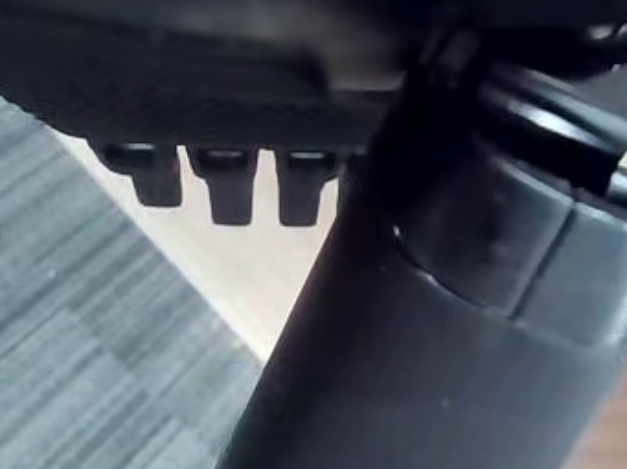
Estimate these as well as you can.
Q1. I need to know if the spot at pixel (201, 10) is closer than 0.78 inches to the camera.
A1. No.

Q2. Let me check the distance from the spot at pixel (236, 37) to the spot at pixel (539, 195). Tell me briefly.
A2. distance from the spot at pixel (236, 37) to the spot at pixel (539, 195) is roughly 1.2 inches

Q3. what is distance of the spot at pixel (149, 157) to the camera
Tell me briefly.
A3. From the lens, the spot at pixel (149, 157) is about 4.9 inches away.

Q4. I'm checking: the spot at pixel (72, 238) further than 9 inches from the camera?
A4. Yes.

